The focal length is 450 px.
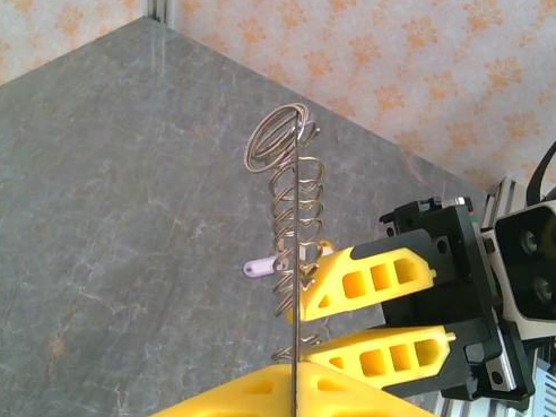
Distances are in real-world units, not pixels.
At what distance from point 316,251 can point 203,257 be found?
0.145 m

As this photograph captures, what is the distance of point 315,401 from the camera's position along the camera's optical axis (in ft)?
0.238

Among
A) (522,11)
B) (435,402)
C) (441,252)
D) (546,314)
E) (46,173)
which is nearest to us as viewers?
(546,314)

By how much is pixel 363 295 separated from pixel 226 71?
26.74 inches

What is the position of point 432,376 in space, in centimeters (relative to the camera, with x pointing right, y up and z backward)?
(6.5, -7.1, -18.3)

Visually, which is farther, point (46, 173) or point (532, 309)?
point (46, 173)

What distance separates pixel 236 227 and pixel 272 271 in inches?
3.07

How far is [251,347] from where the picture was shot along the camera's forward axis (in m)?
0.472

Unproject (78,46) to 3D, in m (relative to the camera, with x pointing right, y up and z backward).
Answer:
(-0.337, 0.273, -0.760)

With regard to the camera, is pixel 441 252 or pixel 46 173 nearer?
pixel 441 252

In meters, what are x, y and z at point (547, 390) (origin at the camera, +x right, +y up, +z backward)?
(0.322, -0.218, -0.514)

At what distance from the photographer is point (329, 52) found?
792 mm

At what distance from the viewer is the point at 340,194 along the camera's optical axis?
2.147 ft

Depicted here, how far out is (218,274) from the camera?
0.522m

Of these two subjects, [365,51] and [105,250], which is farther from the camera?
[365,51]

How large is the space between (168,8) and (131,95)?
0.956 ft

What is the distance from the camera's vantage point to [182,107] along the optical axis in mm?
703

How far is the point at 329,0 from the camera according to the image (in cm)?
73.7

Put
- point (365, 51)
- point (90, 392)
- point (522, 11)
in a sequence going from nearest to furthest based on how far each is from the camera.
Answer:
point (90, 392), point (522, 11), point (365, 51)

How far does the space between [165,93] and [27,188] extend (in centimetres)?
26.7

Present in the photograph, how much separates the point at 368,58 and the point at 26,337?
647mm

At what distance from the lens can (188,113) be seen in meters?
0.696

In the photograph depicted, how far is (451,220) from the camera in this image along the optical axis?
20.7 cm
